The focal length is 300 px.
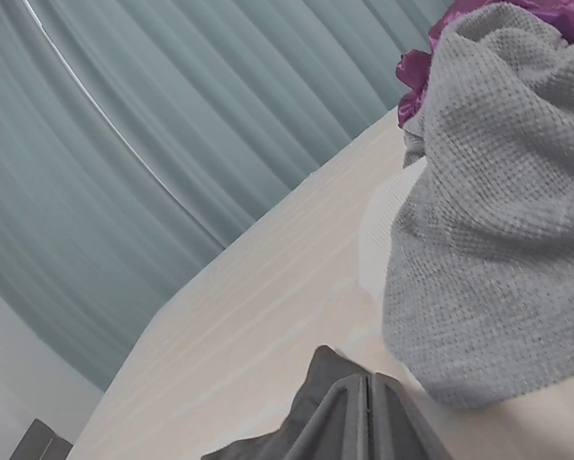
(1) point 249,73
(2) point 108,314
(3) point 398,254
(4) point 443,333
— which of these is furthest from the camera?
(2) point 108,314

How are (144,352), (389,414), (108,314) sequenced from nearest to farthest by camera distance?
(389,414)
(144,352)
(108,314)

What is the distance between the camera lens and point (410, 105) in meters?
0.262

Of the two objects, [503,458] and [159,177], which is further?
[159,177]

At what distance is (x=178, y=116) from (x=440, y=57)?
1.396m

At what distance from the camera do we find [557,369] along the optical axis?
0.071 metres

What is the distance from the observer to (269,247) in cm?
61.5

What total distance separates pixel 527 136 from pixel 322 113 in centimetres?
126.1

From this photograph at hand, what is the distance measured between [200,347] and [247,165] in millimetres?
1018

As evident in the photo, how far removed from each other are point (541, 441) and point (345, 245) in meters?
0.271

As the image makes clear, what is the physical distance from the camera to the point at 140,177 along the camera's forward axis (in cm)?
143.6

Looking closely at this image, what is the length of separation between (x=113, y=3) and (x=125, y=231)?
109.0 centimetres

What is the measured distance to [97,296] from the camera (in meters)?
1.727

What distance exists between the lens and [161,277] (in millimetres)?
1613

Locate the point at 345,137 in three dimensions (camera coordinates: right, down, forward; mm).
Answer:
(244, -402, 1279)

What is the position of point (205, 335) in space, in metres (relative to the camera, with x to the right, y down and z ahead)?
(-0.134, 0.166, 0.479)

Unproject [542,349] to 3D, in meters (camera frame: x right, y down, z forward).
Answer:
(0.084, 0.042, 0.075)

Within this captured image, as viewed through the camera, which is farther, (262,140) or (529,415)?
(262,140)

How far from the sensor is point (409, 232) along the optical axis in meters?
0.149

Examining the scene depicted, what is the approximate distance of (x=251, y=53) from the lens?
1197mm

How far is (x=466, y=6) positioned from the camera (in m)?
0.168

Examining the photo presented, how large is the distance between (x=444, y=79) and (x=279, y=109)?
4.102 feet

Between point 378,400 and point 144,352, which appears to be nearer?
point 378,400
